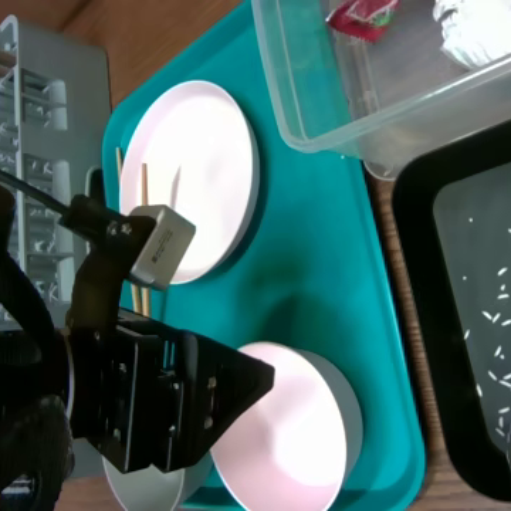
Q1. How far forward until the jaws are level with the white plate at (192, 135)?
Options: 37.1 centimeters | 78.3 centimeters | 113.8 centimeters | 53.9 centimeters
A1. 37.1 centimeters

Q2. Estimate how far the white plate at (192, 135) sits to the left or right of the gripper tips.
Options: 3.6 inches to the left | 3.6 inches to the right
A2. 3.6 inches to the left

